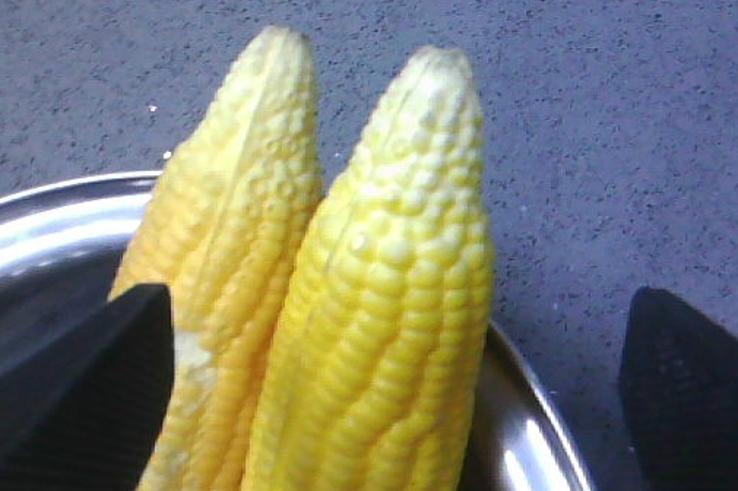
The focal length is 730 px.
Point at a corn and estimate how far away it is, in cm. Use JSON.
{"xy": [357, 443], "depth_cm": 14.5}
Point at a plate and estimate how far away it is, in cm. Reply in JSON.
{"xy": [22, 243], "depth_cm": 22.3}
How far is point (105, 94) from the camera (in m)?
0.414
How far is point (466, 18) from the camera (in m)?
0.436
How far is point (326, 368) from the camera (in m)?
0.144
